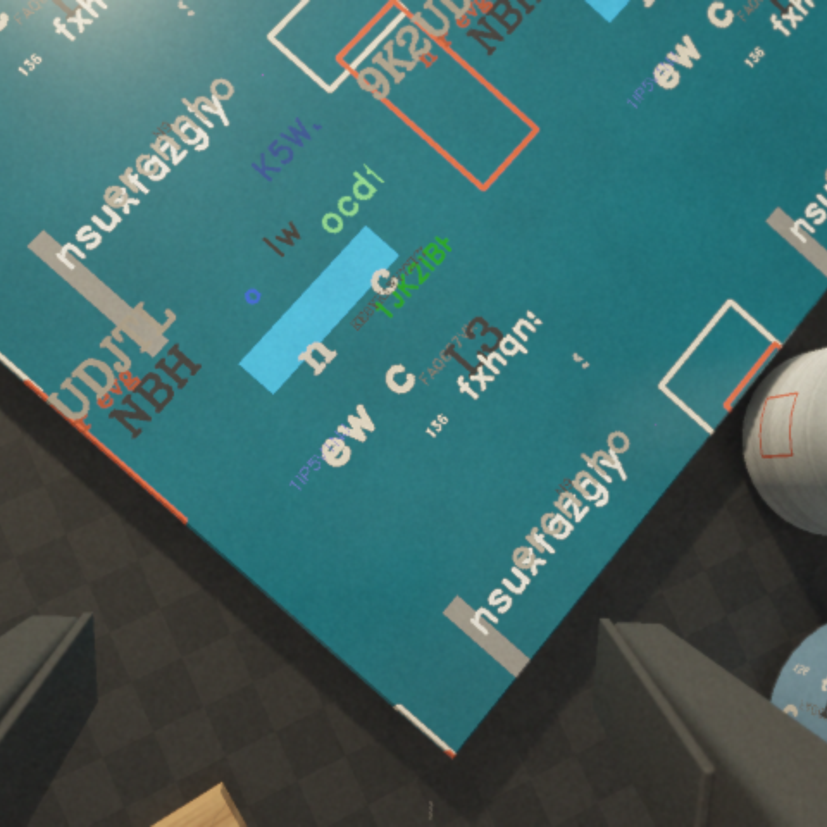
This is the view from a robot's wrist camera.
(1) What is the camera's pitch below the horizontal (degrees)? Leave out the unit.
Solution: 79
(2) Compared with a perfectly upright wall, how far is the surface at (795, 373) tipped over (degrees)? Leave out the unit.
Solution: 1
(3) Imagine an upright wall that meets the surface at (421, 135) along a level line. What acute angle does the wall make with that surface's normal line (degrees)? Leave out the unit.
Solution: 0
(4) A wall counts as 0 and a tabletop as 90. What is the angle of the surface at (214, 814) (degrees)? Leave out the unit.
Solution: 90
